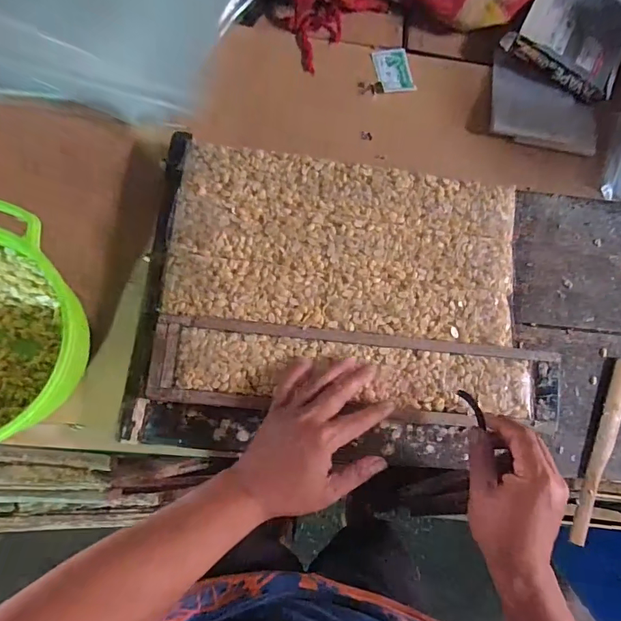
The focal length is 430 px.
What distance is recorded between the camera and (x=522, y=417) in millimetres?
423

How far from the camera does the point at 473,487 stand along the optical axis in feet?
1.141

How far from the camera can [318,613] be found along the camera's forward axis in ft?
1.098

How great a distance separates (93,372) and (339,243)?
30.5 centimetres

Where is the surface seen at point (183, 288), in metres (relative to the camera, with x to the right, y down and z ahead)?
(-0.125, -0.019, 0.463)

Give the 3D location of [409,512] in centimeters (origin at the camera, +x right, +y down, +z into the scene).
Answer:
(29.0, 58.7, 115.5)

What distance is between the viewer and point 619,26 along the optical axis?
58.4cm

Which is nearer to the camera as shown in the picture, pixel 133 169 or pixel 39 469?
pixel 39 469

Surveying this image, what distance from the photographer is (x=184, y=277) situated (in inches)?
18.33

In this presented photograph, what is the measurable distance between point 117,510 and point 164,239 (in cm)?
32.3

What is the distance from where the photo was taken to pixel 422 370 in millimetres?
438

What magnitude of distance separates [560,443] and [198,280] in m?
0.443

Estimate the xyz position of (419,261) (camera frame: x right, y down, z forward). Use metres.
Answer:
(0.123, -0.052, 0.472)

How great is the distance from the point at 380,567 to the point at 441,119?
67.1 cm

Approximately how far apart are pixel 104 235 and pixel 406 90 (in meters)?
0.417

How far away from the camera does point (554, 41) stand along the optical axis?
22.45 inches

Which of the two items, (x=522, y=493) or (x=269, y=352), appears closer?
(x=522, y=493)

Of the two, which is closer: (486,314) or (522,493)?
(522,493)

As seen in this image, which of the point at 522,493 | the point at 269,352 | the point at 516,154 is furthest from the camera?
the point at 516,154

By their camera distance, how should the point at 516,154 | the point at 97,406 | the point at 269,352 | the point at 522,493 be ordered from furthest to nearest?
the point at 516,154 → the point at 97,406 → the point at 269,352 → the point at 522,493

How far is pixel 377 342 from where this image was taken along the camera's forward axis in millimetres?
451

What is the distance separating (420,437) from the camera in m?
0.457

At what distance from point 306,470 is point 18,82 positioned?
1.828 feet
